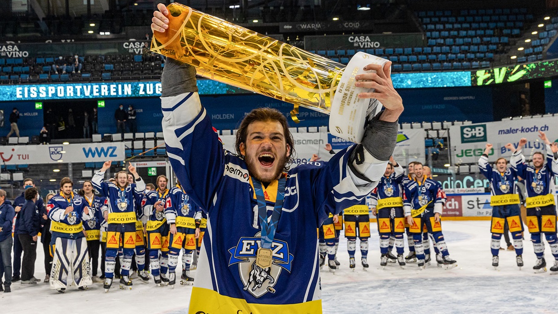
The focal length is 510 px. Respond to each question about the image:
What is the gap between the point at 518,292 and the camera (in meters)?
6.68

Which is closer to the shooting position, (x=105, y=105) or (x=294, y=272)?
(x=294, y=272)

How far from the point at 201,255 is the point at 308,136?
1479 centimetres

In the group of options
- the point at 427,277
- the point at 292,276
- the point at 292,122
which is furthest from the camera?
the point at 292,122

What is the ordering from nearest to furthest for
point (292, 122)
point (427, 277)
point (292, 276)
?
point (292, 276), point (427, 277), point (292, 122)

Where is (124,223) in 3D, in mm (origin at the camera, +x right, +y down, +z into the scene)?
(-2432, 1045, 8001)

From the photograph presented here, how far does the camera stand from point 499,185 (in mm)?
8674

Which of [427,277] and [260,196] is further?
[427,277]

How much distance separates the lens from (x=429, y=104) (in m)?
25.6

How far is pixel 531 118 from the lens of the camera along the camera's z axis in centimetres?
1677

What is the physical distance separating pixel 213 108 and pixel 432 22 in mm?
12557

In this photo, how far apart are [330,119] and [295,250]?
485 mm

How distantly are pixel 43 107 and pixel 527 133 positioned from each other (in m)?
21.4

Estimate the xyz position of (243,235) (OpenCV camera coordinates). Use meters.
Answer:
(-0.13, 0.28, 1.80)

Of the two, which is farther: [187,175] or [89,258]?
[89,258]

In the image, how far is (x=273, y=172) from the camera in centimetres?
189

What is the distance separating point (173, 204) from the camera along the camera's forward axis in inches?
325

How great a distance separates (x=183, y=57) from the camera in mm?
1801

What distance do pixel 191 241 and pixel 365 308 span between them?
11.0 ft

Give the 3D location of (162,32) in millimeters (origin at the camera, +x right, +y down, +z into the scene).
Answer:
(-403, -432, 1761)

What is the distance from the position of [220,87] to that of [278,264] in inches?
845

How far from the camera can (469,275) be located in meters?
8.03

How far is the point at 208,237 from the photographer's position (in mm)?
1863
